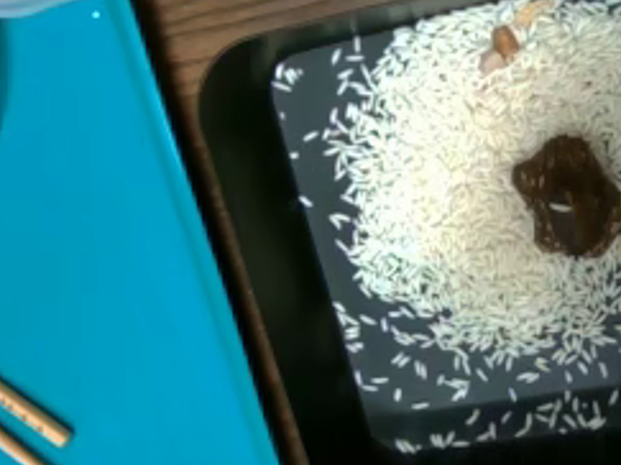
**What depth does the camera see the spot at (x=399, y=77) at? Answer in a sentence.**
The camera is 0.287 metres from the spot at (x=399, y=77).

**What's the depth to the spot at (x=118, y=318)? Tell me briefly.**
Looks like 0.358 metres.

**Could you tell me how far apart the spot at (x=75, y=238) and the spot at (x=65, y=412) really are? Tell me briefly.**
About 0.082 metres.

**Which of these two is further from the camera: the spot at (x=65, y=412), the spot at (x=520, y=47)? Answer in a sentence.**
The spot at (x=65, y=412), it's more distant.

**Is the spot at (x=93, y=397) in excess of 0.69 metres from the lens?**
nope

